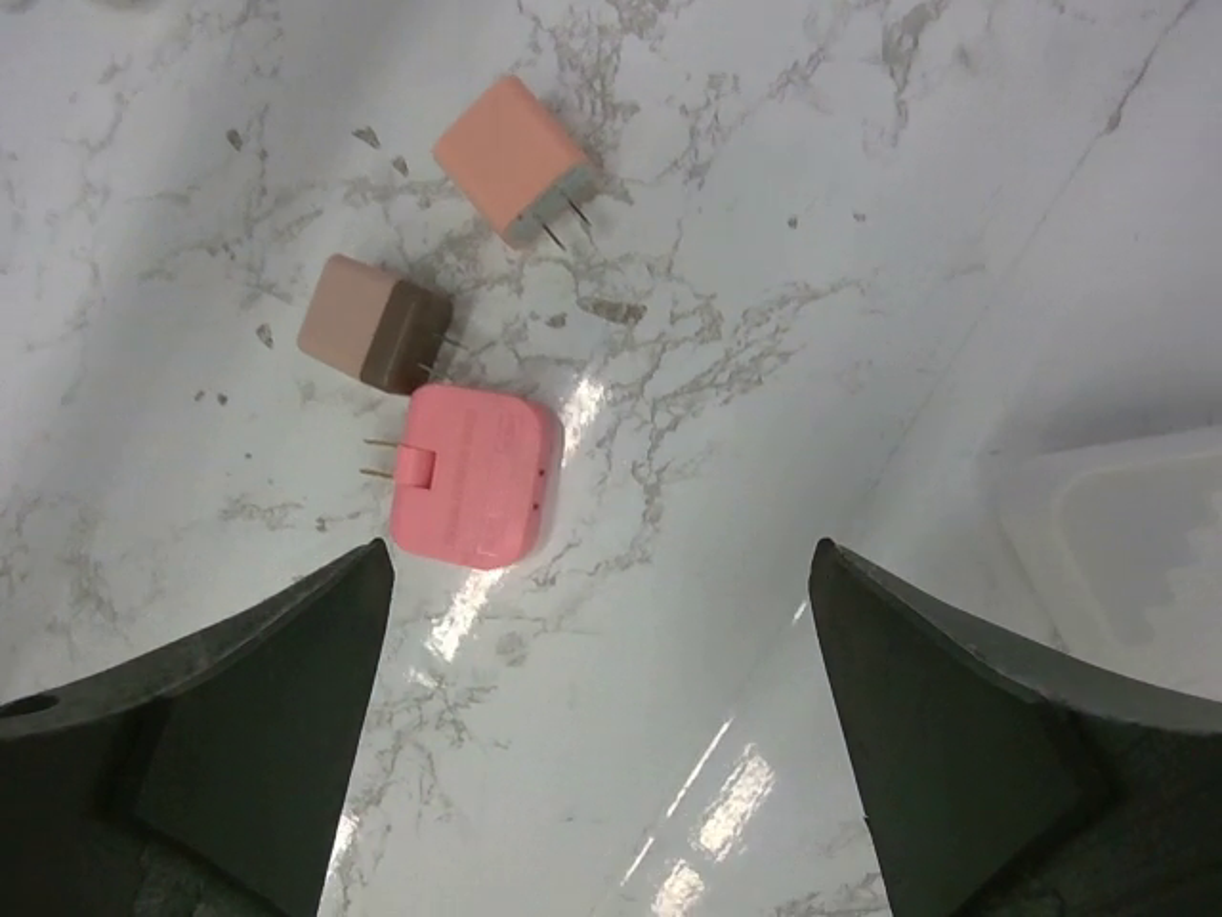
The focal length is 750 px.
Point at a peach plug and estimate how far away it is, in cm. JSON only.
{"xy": [506, 157], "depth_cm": 25.9}
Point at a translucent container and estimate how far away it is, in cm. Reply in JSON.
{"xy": [1117, 554], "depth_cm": 20.0}
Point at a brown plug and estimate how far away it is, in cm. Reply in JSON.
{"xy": [373, 325], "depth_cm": 27.1}
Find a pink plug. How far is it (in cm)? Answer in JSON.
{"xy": [474, 476], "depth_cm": 27.4}
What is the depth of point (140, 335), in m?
0.33
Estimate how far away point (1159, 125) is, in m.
0.24
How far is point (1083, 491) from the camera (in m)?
0.20
